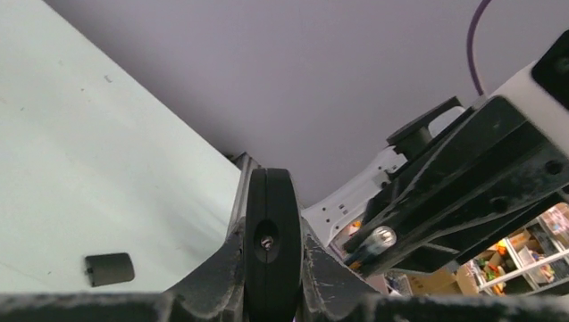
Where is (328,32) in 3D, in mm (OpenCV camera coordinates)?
(81, -237, 721)

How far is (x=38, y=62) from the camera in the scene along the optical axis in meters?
0.57

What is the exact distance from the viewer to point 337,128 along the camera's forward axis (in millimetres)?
837

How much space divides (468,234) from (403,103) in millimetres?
616

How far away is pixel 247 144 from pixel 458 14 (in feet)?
1.59

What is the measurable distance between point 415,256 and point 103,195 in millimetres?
444

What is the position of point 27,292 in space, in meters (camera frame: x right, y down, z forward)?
(-0.264, 0.135, 0.383)

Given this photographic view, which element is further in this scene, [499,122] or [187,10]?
[187,10]

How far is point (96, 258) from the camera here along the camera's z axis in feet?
1.50

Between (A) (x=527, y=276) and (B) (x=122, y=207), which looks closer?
(B) (x=122, y=207)

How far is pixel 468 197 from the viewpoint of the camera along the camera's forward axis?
20.1cm

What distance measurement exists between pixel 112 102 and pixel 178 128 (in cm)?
13.6

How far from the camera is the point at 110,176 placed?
0.55 m

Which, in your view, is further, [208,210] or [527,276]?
[527,276]

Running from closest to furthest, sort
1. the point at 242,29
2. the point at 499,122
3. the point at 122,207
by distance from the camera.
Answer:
the point at 499,122, the point at 122,207, the point at 242,29

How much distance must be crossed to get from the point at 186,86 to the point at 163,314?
0.80 m

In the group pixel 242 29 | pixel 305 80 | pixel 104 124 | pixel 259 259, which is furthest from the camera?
pixel 305 80

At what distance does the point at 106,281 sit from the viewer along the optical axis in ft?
1.48

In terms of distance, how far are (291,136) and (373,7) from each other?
30.5cm

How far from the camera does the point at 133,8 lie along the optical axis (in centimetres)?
70.7

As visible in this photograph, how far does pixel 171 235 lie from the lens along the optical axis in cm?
57.7

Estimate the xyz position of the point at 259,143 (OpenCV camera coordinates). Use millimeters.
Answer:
(-56, -39, 864)

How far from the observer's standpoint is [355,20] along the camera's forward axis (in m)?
0.71
